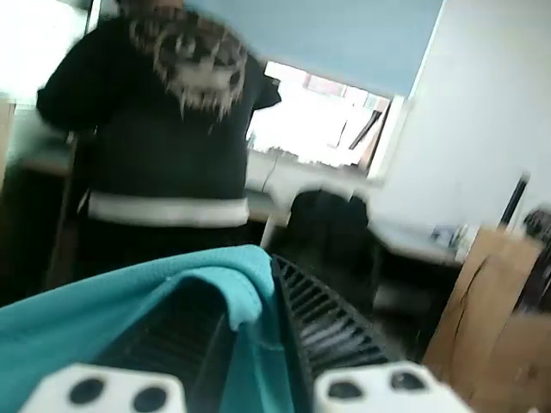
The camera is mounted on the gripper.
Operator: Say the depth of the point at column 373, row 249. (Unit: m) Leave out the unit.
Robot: 2.190
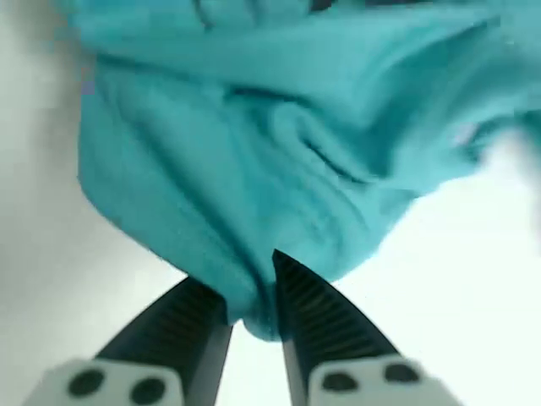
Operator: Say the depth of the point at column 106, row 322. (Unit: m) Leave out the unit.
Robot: 0.178
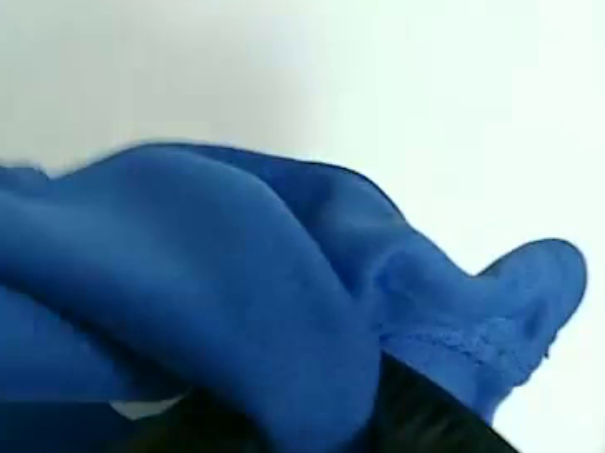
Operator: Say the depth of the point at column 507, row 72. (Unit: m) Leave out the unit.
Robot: 0.288
